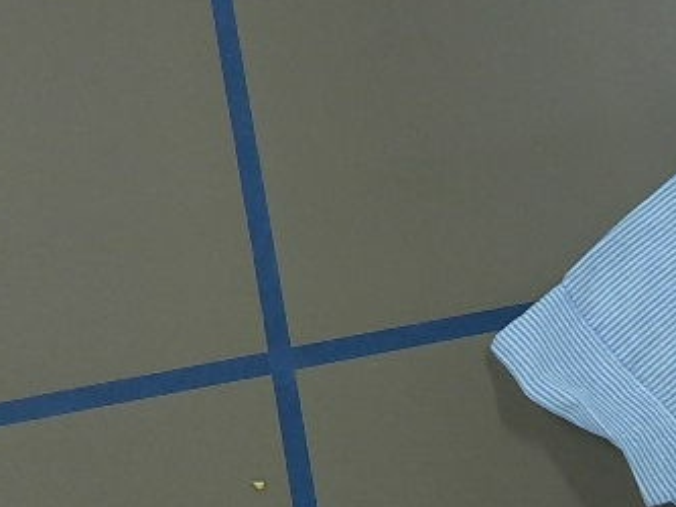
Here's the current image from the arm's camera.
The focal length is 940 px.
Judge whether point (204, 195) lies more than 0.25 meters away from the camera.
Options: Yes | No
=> Yes
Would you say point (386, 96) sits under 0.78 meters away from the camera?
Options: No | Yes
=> Yes
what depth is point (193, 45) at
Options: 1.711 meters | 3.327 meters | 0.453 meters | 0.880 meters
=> 0.453 meters
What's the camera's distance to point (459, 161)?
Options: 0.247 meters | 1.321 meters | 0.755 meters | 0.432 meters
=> 0.432 meters
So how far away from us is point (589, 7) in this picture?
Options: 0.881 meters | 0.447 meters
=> 0.447 meters
